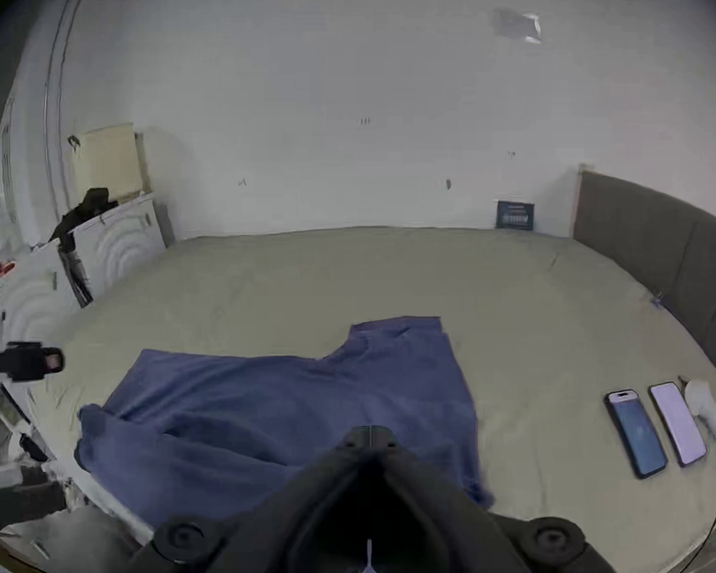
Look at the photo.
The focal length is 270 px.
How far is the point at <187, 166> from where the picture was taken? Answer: 120.9cm
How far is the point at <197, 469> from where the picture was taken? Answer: 22.0cm
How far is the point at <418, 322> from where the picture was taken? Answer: 46.5cm
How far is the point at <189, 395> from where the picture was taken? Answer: 35.1cm
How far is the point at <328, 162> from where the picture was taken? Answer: 109.3cm
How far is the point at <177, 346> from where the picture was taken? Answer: 47.2cm
